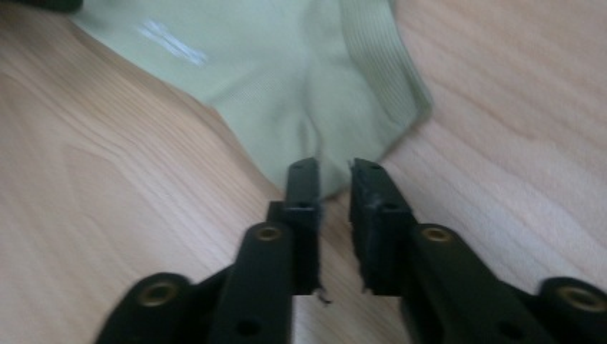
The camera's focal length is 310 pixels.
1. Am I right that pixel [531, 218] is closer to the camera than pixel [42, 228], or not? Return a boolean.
True
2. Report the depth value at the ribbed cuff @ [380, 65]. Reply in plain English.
4.2 inches, roughly.
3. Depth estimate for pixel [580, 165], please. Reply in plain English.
4.5 inches or so.
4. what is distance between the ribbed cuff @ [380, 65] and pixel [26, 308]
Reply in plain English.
I'd say 6.5 inches.
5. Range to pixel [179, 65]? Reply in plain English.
Close to 4.8 inches.
